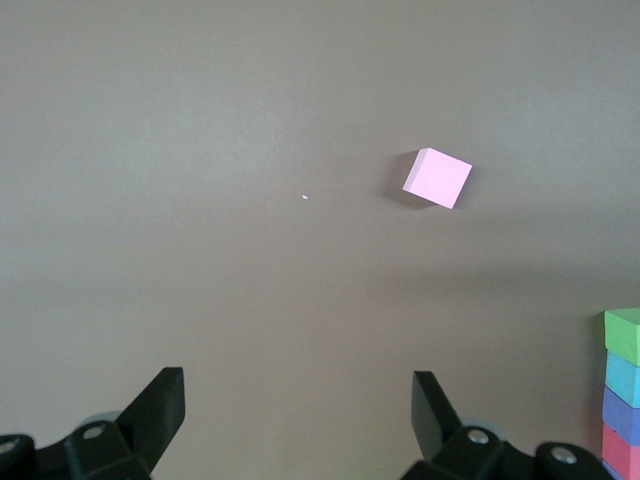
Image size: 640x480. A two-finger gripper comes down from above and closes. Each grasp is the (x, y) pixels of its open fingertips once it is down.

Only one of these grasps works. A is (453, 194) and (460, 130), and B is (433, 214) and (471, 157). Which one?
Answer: B

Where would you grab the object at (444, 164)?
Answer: [[426, 205], [444, 151]]

